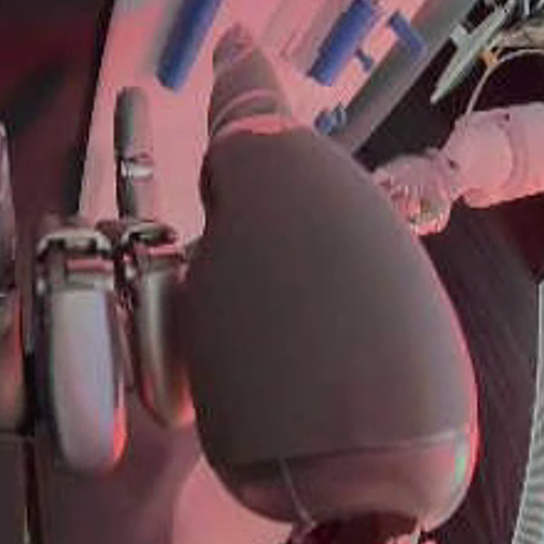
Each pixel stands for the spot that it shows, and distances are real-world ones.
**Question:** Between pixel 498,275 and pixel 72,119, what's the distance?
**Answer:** 256.1 cm

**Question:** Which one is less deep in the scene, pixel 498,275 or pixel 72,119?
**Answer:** pixel 72,119

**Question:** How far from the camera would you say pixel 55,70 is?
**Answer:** 10.2 cm

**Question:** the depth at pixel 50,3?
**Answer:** 7.9 cm

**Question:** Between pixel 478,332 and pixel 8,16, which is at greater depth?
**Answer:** pixel 478,332

